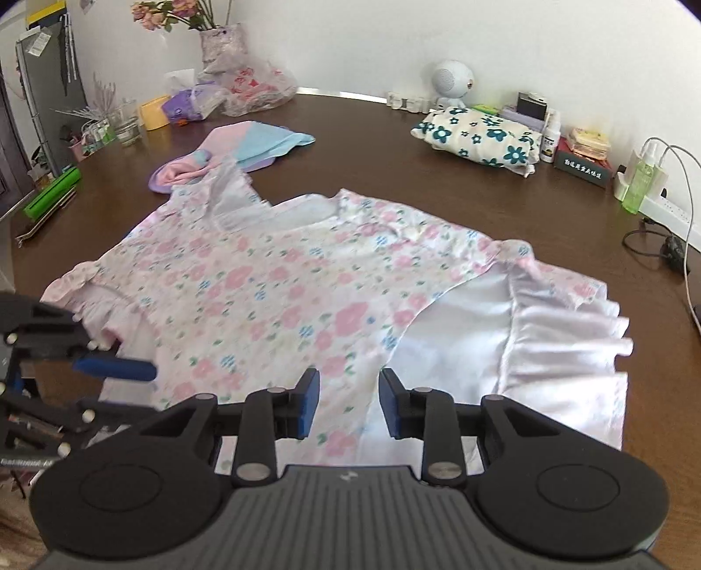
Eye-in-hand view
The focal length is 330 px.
**Question:** Figure out the depth difference between the spot at (295,30) and the closer spot at (398,526)
**Answer:** That's about 23.0 in.

**Question:** camera to the tabletop near (394,162) distance pls
**Answer:** 16.7 in, roughly.

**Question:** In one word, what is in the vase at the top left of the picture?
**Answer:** Flowers

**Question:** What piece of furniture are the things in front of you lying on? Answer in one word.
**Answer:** Table

**Question:** Say whether the dress near (272,281) sits closer to the lens than the spot at (316,63) does.
**Answer:** Yes.

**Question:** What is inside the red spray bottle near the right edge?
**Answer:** The bottle is green, not red.

**Question:** In terms of distance from the camera, does the spot at (611,394) exceed the spot at (625,231)?
**Answer:** No.

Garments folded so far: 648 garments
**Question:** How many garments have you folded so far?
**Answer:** 648 garments

